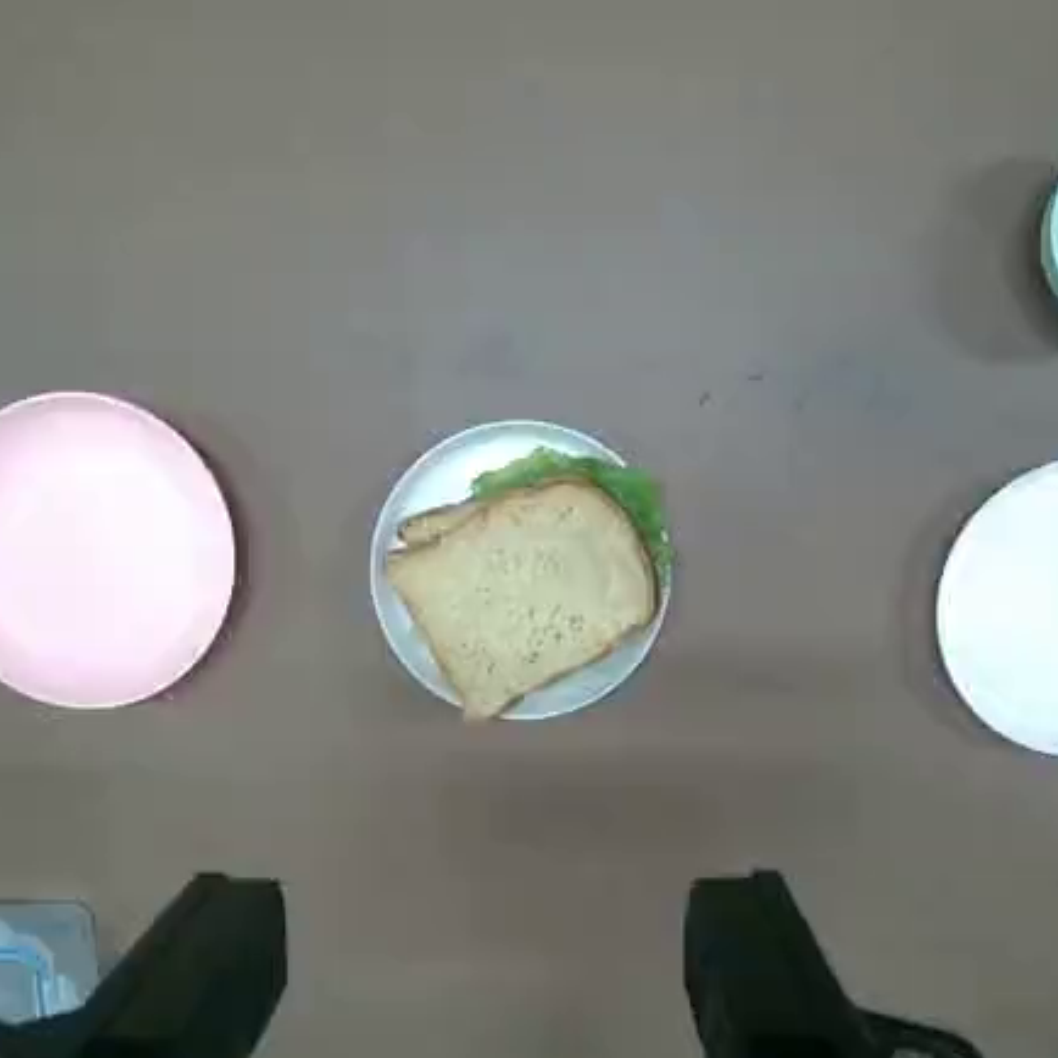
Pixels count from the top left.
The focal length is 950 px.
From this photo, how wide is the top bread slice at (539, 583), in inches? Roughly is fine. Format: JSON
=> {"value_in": 5}
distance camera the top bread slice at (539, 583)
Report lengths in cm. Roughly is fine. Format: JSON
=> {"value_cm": 53}
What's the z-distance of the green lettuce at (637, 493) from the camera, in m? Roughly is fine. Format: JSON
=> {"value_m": 0.56}
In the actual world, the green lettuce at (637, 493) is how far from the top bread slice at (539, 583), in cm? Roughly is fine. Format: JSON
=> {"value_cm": 8}
